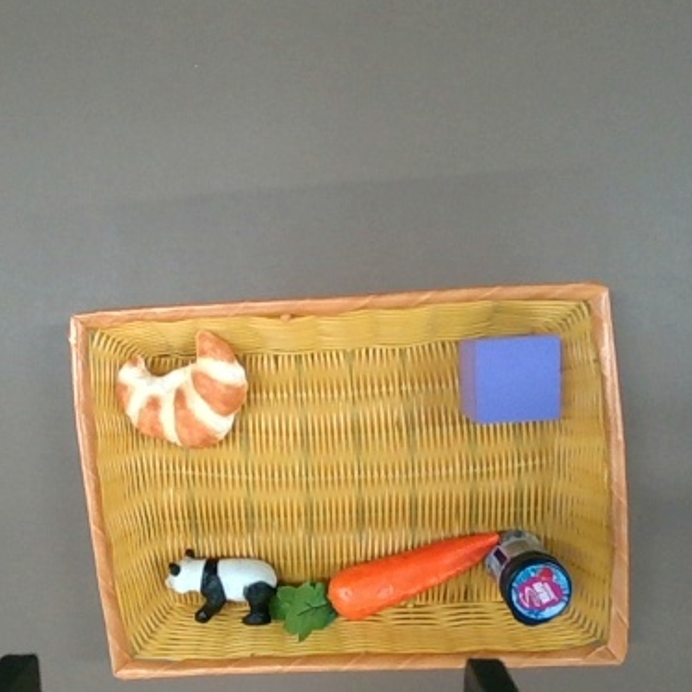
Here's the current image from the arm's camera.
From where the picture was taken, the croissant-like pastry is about 54.7 cm away.
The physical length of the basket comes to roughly 39.8 cm.
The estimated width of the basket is 27.8 cm.
